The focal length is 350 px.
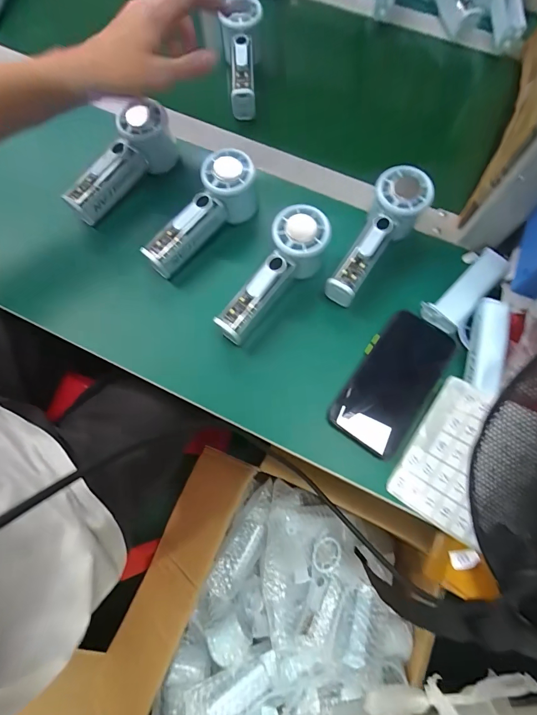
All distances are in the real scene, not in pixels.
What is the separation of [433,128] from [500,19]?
2.200ft

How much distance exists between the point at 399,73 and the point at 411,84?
0.07 m

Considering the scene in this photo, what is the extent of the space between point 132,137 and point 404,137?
1077 mm

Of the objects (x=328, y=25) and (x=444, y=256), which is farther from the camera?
(x=328, y=25)

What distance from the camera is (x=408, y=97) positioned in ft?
3.23

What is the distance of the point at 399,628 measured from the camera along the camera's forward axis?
58.6cm

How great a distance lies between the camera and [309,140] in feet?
3.54

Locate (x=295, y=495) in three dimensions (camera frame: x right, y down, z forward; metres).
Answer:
(0.053, 0.266, 0.670)

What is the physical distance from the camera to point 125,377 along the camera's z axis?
1.550ft

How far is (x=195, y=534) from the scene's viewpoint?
2.111ft

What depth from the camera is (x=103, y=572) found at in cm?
41.4

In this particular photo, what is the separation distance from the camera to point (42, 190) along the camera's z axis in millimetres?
420

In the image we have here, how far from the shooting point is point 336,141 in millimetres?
1107

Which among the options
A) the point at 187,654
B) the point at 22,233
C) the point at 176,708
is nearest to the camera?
the point at 22,233

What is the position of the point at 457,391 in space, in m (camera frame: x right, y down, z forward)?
(0.180, 0.032, 0.330)

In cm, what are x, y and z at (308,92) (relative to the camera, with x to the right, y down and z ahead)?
(9.6, -64.5, 84.3)

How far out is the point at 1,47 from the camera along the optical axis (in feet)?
1.60

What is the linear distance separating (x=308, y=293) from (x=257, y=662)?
0.61 m

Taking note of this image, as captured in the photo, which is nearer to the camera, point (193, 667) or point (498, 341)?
point (498, 341)

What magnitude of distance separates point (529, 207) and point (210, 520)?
646mm

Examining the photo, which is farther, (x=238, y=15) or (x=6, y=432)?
(x=238, y=15)

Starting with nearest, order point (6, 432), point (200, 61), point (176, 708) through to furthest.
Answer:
1. point (200, 61)
2. point (6, 432)
3. point (176, 708)

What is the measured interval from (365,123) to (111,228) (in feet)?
3.26
